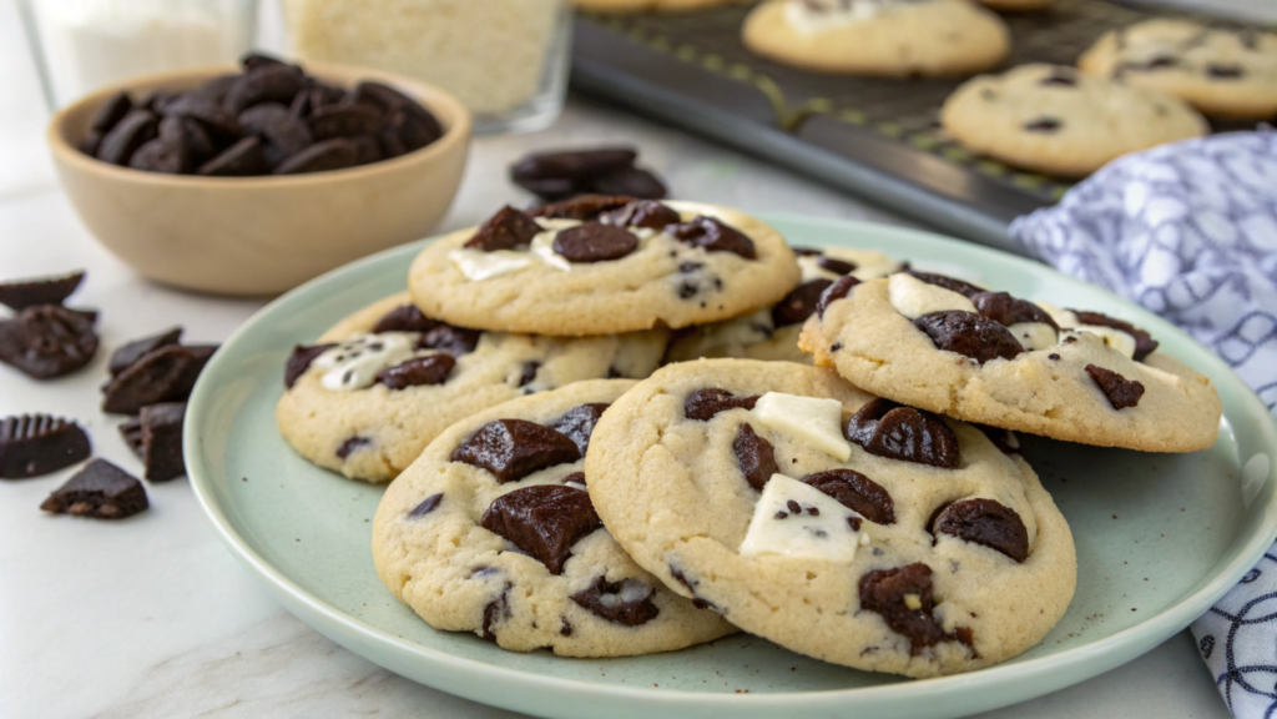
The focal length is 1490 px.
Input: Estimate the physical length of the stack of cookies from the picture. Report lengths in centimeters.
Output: ~16.9 cm.
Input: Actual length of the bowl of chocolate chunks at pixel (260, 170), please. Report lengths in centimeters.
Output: ~10.8 cm.
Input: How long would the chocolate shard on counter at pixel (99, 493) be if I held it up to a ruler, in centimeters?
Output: ~2.2 cm.
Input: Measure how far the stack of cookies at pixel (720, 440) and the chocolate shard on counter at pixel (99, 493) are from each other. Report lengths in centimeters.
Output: ~13.5 cm.
